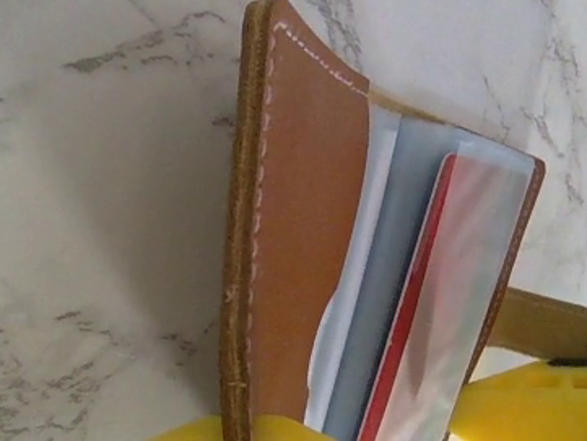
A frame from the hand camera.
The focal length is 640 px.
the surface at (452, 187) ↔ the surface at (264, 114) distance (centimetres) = 7.2
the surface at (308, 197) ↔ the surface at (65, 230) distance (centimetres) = 4.1
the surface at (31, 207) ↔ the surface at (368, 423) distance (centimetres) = 9.8
